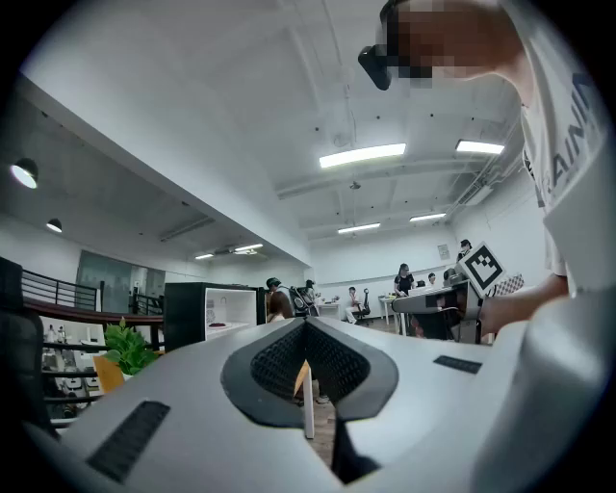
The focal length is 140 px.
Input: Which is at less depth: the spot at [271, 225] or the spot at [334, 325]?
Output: the spot at [334, 325]
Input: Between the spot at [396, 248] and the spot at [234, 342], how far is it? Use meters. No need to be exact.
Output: 5.9 m
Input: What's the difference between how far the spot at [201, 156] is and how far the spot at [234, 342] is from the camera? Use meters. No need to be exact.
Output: 1.3 m
